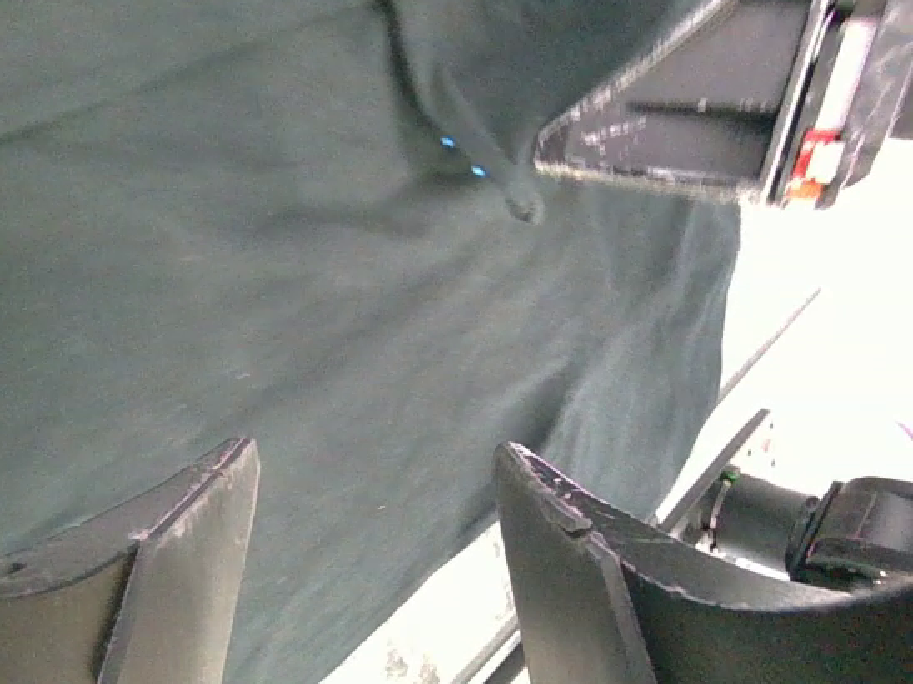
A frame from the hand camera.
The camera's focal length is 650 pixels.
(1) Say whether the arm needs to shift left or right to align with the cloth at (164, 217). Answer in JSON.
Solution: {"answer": "left"}
